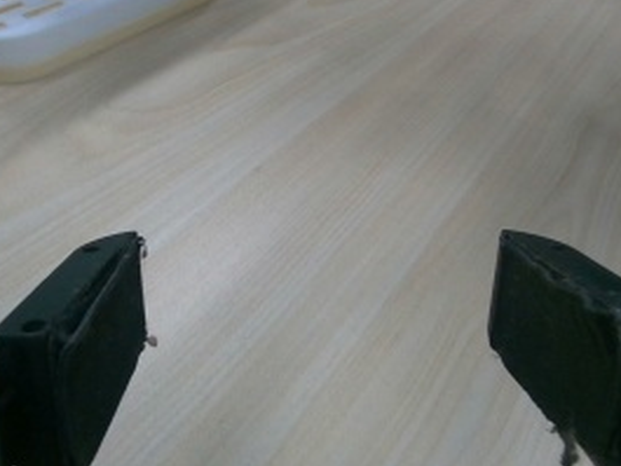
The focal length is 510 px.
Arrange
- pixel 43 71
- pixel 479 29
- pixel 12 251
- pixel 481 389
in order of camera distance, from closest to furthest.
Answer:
pixel 12 251 < pixel 481 389 < pixel 43 71 < pixel 479 29

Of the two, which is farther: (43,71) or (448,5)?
(448,5)

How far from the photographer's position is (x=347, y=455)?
0.557 feet

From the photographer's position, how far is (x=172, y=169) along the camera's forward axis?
0.712ft

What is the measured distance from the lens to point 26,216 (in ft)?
0.608

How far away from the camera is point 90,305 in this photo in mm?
71

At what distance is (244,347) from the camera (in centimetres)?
18.1

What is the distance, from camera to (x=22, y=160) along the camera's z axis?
7.82 inches

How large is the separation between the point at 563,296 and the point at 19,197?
0.615ft

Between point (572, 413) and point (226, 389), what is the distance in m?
0.118

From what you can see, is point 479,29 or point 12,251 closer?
point 12,251

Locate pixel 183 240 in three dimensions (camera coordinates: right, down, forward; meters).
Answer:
(-0.050, 0.003, 0.199)

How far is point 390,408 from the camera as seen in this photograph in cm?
18.3

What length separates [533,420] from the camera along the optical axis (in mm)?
197

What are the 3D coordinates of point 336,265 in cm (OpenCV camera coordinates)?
(1.0, 1.4, 21.2)

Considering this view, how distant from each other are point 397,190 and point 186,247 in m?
0.106

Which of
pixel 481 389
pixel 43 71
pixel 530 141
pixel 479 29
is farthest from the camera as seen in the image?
pixel 479 29

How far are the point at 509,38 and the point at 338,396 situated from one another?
295mm

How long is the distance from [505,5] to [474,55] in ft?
0.280

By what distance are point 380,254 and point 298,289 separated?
43 mm

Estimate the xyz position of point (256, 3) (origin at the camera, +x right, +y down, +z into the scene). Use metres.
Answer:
(-0.033, -0.140, 0.306)

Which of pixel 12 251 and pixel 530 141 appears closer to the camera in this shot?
pixel 12 251

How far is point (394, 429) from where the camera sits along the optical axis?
17.9 cm
